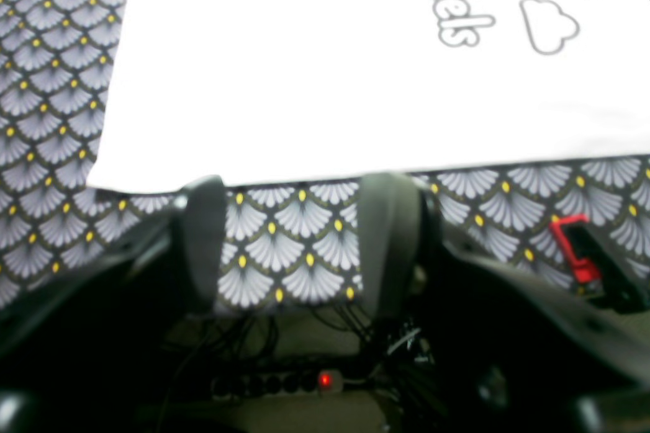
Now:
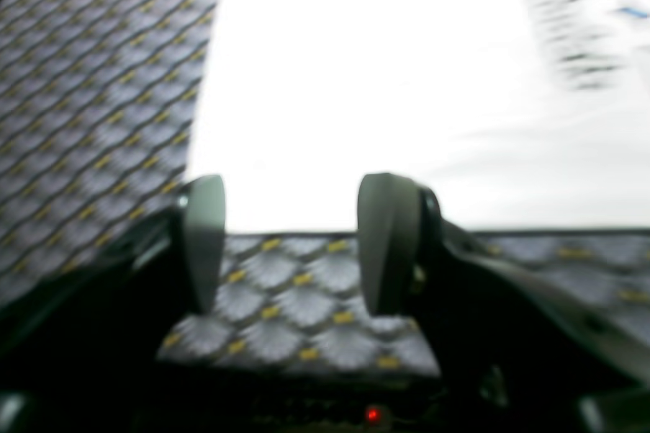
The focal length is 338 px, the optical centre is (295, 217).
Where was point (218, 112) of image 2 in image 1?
[132, 75]
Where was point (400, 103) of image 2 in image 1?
[300, 60]
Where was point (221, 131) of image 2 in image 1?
[136, 93]
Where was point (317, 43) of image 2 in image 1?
[225, 6]
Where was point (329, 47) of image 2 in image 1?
[237, 10]
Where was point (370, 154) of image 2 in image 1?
[273, 107]
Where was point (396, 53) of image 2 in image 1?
[297, 15]
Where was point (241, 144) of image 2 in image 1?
[155, 104]
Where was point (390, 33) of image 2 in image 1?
out of view
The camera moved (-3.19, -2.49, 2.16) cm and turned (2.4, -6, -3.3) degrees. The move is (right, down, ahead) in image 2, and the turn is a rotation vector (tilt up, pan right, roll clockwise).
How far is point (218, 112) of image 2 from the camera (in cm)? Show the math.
In image 1: (132, 75)
Lens distortion: small
Without the rotation = (132, 75) rotated by (-2.4, 6, 3.3) degrees = (183, 89)
Disparity in x = 183 - 218 = -35 px
Pixels from centre = 183 - 295 = -112 px
Depth = (focal length * move right - pixels from centre * move ahead) / disparity = (338 * (-3.19) - (-112) * 2.16) / (-35) = (-1078.22 - (-241.92)) / (-35) = -836.3 / (-35) = 23.9 cm
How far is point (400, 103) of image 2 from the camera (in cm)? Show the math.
In image 1: (300, 60)
Lens distortion: small
Without the rotation = (300, 60) rotated by (-2.4, 6, 3.3) degrees = (344, 77)
Disparity in x = 344 - 400 = -56 px
Pixels from centre = 344 - 295 = 49 px
Depth = (focal length * move right - pixels from centre * move ahead) / disparity = (338 * (-3.19) - 49 * 2.16) / (-56) = (-1078.22 - 105.84) / (-56) = -1184.06 / (-56) = 21.1 cm
